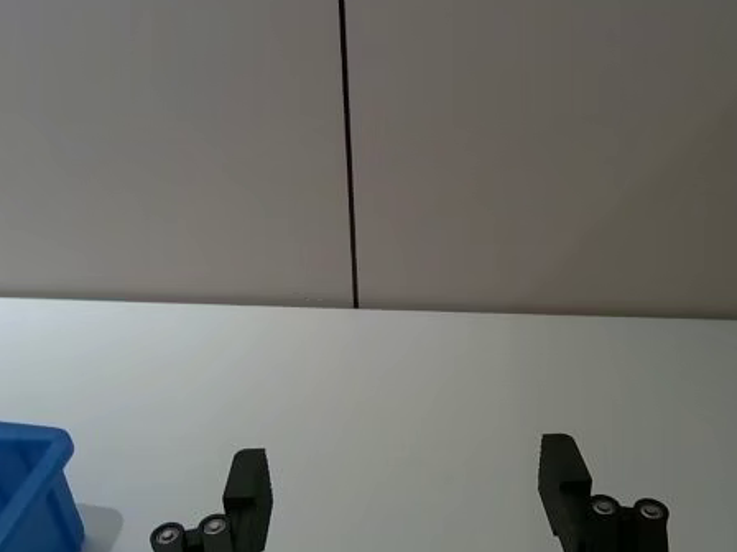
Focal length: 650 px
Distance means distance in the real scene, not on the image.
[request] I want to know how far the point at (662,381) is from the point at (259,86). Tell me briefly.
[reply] About 37.7 cm, straight-line.
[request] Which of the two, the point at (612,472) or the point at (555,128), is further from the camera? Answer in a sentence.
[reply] The point at (555,128) sits farther back.
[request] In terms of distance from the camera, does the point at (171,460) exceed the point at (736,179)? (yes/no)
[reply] no
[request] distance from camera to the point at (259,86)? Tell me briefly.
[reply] Somewhere near 49.8 cm.
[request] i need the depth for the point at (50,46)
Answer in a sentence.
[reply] I'd estimate 50.1 cm.
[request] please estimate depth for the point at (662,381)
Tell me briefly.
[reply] About 47.6 cm.
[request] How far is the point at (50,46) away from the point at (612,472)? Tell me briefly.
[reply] 50.6 cm or so.
